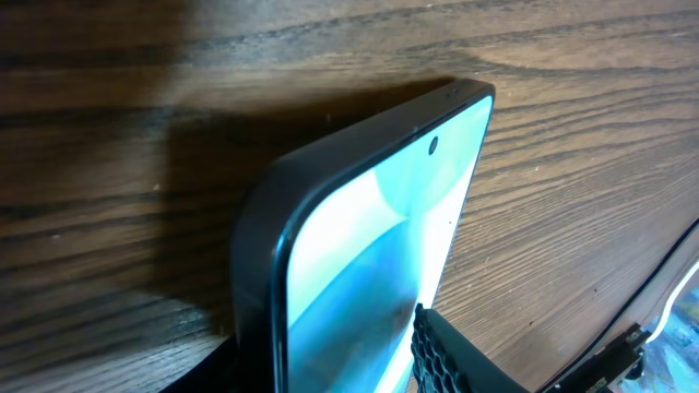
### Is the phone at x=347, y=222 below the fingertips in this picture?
no

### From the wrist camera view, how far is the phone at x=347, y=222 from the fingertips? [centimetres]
4.6

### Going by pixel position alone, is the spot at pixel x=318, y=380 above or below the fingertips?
below

